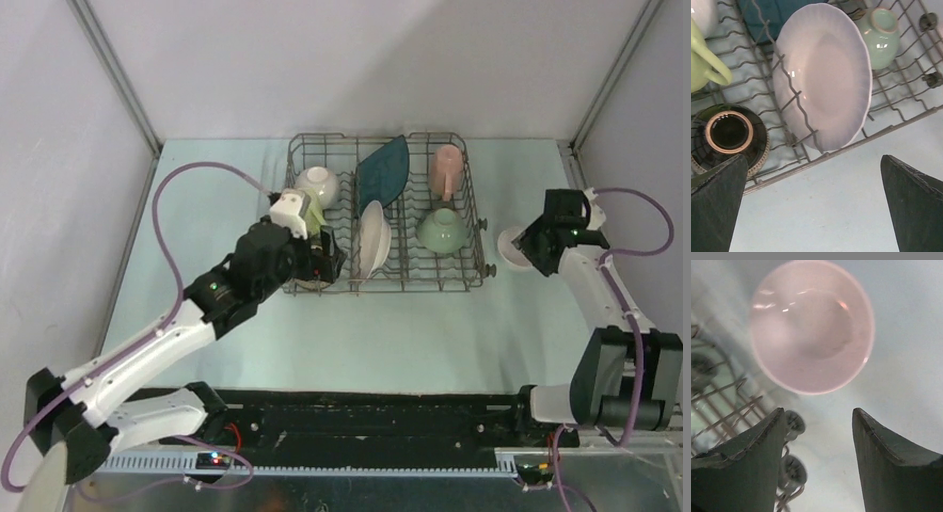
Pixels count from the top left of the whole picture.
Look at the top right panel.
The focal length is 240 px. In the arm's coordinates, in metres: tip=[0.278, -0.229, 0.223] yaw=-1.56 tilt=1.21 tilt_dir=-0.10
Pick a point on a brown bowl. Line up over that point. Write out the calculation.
Brown bowl: at (726, 134)
Spot straight below the gripper: (774, 187)
Error right in the picture ~ -0.066 m
Error up in the picture ~ 0.054 m
Picture right, in the arm's axes = (cos(yaw), sin(yaw)) = (cos(-1.56), sin(-1.56)) = (0.011, -1.000)
Picture up, in the arm's axes = (-sin(yaw), cos(yaw)) = (1.000, 0.011)
Move = error right * picture right + error up * picture up = -0.066 * (0.011, -1.000) + 0.054 * (1.000, 0.011) = (0.053, 0.067) m
Goal = tip + move = (0.278, -0.229) + (0.053, 0.067) = (0.331, -0.162) m
Length of the move = sqrt(0.053**2 + 0.067**2) = 0.085 m
Lined up to begin with (within 0.02 m)? 0.085 >= 0.02, so no
